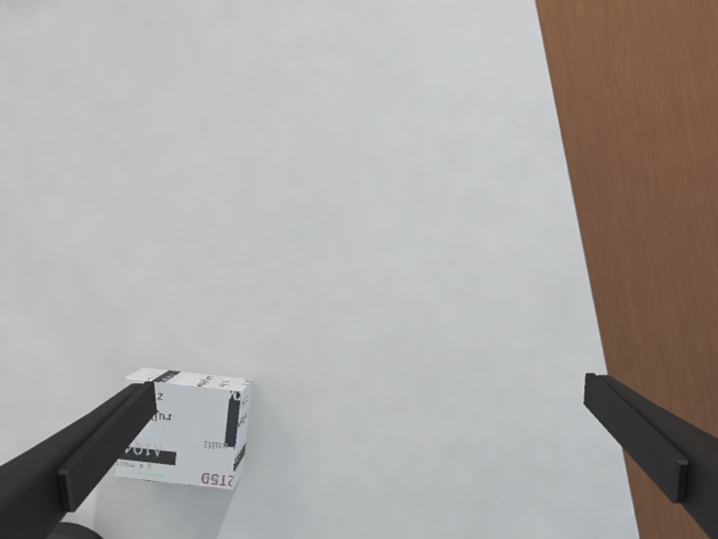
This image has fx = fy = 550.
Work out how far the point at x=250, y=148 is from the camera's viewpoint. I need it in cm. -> 40.3
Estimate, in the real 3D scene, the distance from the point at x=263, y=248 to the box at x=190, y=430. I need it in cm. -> 13.6
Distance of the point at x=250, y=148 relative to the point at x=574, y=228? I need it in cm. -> 24.3
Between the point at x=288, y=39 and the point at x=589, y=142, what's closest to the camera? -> point at x=288, y=39
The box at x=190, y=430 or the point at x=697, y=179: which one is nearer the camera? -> box at x=190, y=430
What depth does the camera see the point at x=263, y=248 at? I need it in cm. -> 40.5
